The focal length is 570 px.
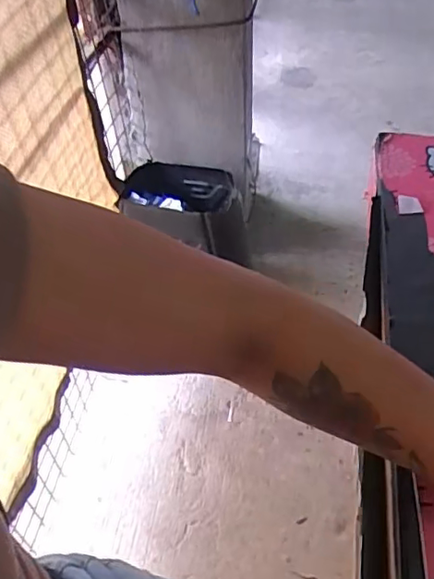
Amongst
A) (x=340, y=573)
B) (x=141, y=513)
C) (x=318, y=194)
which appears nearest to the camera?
(x=340, y=573)

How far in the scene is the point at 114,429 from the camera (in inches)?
56.50

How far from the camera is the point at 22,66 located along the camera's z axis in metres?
1.026

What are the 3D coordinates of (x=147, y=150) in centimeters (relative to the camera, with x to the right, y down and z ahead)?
(-19.1, -39.0, 161.0)

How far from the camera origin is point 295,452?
1.358 meters

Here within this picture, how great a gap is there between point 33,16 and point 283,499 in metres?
1.085

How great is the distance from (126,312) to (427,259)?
34.1 cm

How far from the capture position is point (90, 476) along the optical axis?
1365mm

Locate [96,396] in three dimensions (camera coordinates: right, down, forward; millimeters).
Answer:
(-303, 273, 1503)

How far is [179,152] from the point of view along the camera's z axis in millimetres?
1603

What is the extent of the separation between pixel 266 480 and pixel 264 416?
0.168 metres

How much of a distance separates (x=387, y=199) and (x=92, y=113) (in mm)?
919

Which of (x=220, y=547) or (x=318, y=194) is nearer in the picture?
(x=220, y=547)

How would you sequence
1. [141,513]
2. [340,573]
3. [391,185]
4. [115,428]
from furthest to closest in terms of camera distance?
[115,428]
[141,513]
[340,573]
[391,185]

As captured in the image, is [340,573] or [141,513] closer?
[340,573]

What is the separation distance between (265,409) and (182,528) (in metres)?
0.343

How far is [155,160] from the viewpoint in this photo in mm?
1617

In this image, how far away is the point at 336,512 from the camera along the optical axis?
48.36 inches

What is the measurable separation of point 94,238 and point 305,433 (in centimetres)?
117.6

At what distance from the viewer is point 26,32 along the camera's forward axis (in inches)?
39.59

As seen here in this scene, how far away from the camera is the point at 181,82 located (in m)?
1.457

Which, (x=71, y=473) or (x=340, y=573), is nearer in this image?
(x=340, y=573)

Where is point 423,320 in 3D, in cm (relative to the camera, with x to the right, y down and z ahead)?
(17.8, 2.7, 47.7)
